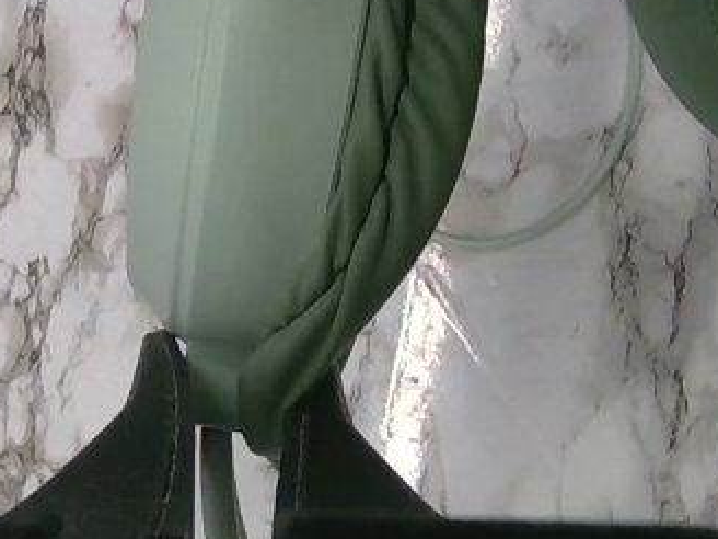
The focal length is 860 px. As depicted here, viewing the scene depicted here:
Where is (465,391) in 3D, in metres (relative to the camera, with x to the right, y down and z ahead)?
(0.043, 0.049, 0.354)

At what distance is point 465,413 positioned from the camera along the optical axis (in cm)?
35.5

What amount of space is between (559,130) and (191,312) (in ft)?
0.831

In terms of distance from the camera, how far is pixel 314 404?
0.373ft

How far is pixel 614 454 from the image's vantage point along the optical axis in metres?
0.343

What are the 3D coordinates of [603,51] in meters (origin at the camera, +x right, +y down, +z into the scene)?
(0.094, -0.084, 0.336)

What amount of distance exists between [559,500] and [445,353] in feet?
0.240

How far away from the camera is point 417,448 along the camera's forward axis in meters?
0.360

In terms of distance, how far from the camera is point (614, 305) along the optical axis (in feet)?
1.116

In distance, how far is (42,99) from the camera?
392mm

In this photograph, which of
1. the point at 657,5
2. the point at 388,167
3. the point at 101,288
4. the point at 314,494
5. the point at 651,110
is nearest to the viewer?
the point at 314,494

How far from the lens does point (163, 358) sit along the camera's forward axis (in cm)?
13.1

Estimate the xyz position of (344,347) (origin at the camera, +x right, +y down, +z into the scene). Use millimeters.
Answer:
(-2, 10, 114)

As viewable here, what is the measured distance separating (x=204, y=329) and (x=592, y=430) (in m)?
0.258

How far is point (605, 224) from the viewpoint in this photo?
0.339 m

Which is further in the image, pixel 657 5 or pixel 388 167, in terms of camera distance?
pixel 657 5

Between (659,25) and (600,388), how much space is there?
17.0 cm

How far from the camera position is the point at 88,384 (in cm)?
39.3

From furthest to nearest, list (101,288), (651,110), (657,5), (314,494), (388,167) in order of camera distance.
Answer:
(101,288), (651,110), (657,5), (388,167), (314,494)

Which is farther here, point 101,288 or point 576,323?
point 101,288

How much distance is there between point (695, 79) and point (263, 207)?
147mm

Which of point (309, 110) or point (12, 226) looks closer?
point (309, 110)

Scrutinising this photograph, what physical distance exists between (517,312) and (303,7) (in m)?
0.261
